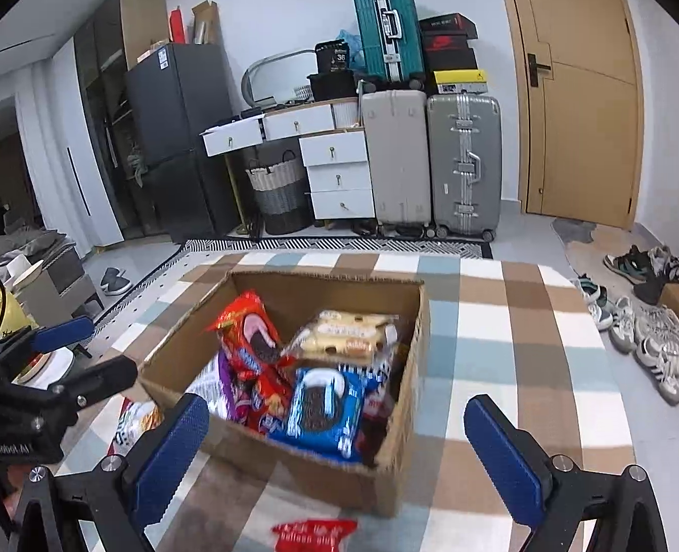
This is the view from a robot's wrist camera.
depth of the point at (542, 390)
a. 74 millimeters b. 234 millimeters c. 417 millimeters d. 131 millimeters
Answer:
b
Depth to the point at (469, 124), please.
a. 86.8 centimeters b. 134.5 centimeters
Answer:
b
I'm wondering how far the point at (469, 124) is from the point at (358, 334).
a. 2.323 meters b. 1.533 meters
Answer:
b
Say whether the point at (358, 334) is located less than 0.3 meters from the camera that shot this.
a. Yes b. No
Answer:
a
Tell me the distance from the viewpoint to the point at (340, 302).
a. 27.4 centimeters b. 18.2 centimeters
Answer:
a
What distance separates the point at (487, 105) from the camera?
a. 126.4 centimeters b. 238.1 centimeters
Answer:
a
